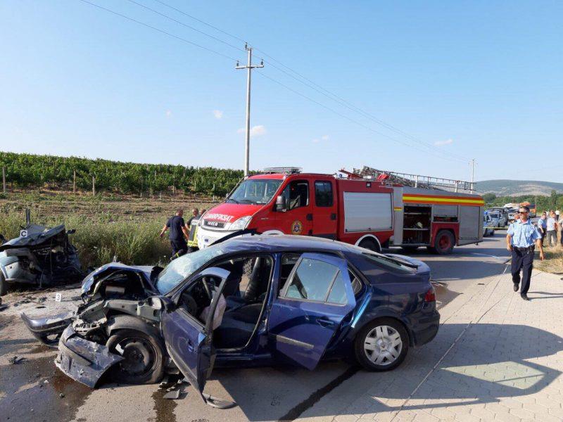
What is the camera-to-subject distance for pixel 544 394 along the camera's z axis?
379 cm

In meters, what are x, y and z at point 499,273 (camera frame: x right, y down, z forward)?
(6.01, 1.72, 10.99)

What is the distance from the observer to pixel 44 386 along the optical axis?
3.90 metres

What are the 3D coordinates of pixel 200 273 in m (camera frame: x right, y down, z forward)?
(-0.79, 0.61, 3.86)

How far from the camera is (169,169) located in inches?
1914

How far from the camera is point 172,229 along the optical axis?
424 inches

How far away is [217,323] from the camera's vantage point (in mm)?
3545

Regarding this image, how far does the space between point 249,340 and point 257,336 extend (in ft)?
0.31

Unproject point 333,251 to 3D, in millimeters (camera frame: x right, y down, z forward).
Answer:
(557, 436, 4289)

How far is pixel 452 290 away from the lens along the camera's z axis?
8570 mm

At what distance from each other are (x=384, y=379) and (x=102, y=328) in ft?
9.50

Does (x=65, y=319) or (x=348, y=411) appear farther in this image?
(x=65, y=319)

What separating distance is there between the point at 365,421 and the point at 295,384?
0.90 metres

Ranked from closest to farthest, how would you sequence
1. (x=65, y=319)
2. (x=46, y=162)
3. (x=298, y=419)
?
(x=298, y=419), (x=65, y=319), (x=46, y=162)

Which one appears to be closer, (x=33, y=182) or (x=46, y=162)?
(x=33, y=182)

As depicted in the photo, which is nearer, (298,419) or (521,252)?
(298,419)

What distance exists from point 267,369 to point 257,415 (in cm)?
92

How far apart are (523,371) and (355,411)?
2143mm

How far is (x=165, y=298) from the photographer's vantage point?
3627mm

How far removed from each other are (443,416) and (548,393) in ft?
4.05

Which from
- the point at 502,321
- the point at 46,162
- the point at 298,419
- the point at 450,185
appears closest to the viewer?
the point at 298,419

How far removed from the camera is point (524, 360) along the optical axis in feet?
15.1

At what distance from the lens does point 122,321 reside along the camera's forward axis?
3.83m
